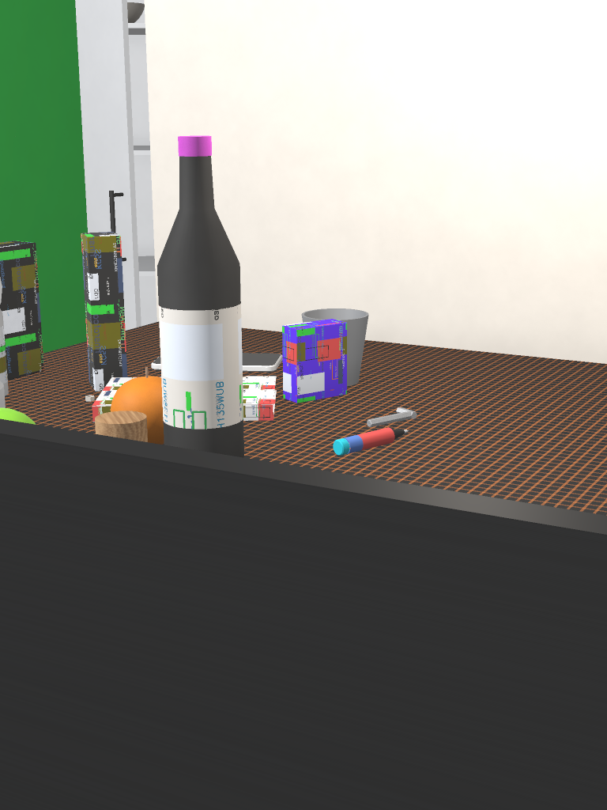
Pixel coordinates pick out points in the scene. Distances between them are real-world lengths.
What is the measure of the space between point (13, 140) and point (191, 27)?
0.31 metres

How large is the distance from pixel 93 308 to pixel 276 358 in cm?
26.5

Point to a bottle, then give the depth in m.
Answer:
(200,317), 1.069 m

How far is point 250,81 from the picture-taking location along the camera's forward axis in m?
1.69

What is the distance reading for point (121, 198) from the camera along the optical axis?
2.67 metres

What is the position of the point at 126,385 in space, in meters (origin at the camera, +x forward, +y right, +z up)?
(1.164, -0.172, 0.019)

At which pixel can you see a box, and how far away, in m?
(103, 307), 1.387 m

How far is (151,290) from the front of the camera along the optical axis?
10.971 ft

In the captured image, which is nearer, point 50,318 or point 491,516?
point 491,516

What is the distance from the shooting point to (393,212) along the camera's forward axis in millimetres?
1627

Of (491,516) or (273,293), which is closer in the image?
(491,516)

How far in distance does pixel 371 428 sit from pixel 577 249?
1.470 feet

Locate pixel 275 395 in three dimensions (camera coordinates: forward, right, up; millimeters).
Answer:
(1380, -32, 11)

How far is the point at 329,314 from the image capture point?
1462 millimetres

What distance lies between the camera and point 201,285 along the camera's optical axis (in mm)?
1062

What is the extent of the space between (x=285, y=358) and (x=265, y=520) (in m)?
0.85

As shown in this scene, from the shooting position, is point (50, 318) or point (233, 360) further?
point (50, 318)

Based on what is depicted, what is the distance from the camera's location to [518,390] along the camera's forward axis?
1.40 m

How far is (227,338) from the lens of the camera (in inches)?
42.70
